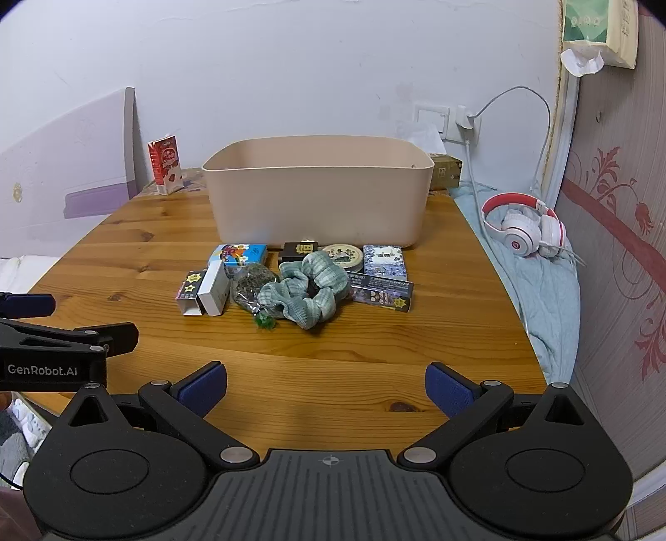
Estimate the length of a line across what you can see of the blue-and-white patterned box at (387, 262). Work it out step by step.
Actual size ≈ 4.7 cm
Edge pixels: (364, 262), (404, 263)
Size in the image = √((404 − 364)² + (263 − 262)²) = 40 px
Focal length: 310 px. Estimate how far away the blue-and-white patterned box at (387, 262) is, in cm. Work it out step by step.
Depth = focal length × actual size ÷ size in the image = 310 × 4.7 ÷ 40 = 36.4 cm
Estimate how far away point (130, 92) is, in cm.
61.6
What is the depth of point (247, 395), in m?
0.236
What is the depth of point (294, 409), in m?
0.227
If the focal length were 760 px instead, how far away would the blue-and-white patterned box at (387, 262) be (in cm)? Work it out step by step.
Depth = focal length × actual size ÷ size in the image = 760 × 4.7 ÷ 40 = 89.3 cm
